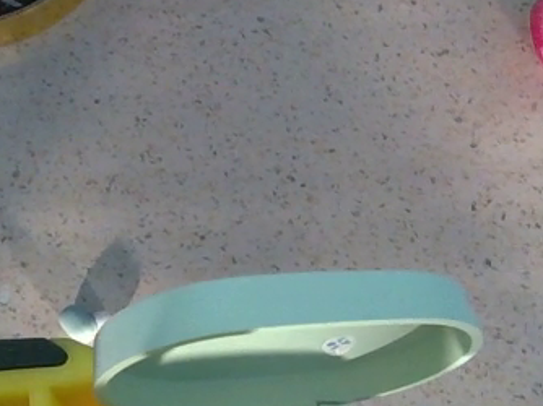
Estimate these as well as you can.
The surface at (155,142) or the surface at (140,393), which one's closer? the surface at (140,393)
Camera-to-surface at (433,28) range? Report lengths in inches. 15.6 inches
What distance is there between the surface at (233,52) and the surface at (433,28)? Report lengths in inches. 4.7 inches
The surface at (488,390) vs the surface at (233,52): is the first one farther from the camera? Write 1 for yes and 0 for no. 0
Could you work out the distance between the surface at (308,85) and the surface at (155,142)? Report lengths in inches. 3.7 inches
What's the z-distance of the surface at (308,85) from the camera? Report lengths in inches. 14.9 inches
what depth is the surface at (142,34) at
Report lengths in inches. 15.2 inches
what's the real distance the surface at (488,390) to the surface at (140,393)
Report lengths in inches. 10.2 inches
